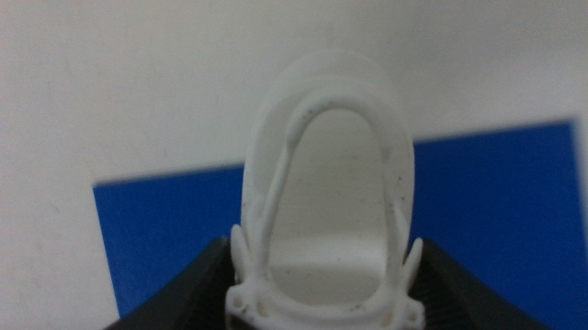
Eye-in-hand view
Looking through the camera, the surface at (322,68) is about 0.16 m away.
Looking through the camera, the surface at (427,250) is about 0.11 m away.
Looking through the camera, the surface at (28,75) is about 0.18 m away.
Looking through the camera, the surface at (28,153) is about 0.18 m away.
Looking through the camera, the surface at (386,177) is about 0.16 m away.
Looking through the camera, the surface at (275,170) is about 0.12 m away.
